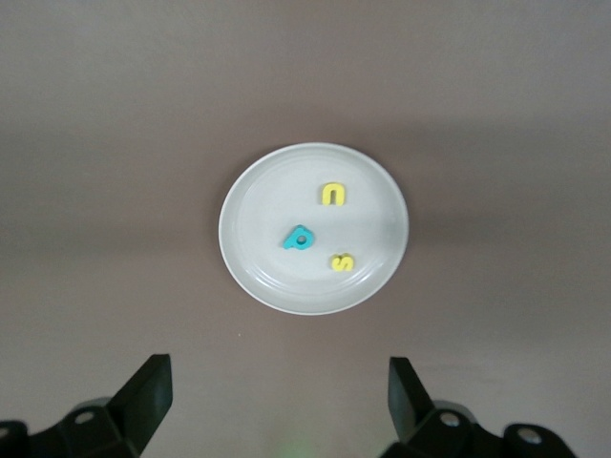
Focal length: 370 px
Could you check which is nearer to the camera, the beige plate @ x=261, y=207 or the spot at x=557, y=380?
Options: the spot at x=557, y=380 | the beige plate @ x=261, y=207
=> the beige plate @ x=261, y=207
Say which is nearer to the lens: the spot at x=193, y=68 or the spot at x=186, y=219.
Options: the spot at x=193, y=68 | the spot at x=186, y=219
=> the spot at x=193, y=68
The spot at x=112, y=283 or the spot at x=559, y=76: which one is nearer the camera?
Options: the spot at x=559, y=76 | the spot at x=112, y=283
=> the spot at x=559, y=76
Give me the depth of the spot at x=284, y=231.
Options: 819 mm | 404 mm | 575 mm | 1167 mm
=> 404 mm
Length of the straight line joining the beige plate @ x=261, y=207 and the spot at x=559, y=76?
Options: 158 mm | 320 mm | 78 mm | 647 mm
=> 320 mm
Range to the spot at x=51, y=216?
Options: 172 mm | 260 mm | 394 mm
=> 394 mm
